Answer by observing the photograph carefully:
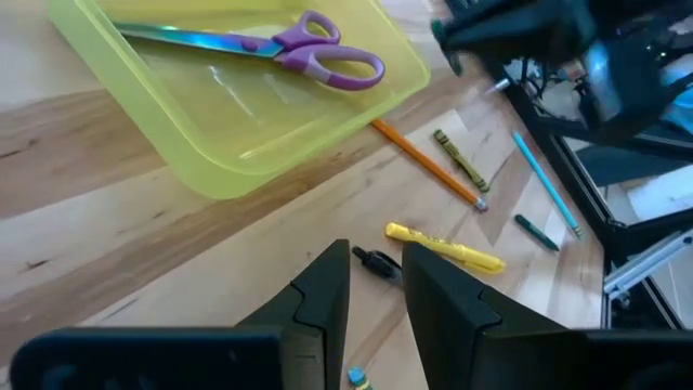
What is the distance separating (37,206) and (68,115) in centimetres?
4.2

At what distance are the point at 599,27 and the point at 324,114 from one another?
0.566ft

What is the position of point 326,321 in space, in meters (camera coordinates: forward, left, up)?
(0.060, 0.004, -0.021)

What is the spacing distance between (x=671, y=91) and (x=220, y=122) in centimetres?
23.4

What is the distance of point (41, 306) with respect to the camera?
11.8 centimetres

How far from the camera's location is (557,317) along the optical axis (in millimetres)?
353

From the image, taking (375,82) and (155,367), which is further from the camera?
(375,82)

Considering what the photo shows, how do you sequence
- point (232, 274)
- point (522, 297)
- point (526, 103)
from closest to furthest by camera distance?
point (232, 274), point (522, 297), point (526, 103)

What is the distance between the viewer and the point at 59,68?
5.92 inches

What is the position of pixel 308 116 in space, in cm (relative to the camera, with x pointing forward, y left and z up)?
(23.9, 2.8, 5.5)

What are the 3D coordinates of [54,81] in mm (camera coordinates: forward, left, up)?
(148, 125, 49)

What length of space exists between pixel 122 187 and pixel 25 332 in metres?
0.06

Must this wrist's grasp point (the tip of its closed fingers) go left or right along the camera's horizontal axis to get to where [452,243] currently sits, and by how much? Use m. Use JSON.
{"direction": "right", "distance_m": 0.075}

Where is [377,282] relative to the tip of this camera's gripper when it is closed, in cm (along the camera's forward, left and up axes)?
(11.0, -0.8, -3.4)

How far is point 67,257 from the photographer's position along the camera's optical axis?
0.417 feet

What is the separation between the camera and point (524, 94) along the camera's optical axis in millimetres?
533

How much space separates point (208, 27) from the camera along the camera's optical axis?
0.21 metres

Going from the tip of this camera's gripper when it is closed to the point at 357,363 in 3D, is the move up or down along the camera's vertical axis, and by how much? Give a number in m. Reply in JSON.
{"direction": "down", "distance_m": 0.070}

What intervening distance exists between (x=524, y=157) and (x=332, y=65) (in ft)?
1.11

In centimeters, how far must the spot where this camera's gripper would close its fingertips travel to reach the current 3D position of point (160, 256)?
9.7

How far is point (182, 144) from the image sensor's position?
5.47 inches

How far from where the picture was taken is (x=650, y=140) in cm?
46.2

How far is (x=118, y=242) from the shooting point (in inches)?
5.49

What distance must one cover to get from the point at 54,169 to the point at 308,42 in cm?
17.5

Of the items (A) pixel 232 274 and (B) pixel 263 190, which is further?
(B) pixel 263 190

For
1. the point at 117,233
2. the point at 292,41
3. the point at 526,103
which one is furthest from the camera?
the point at 526,103

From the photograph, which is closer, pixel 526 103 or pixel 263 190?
pixel 263 190
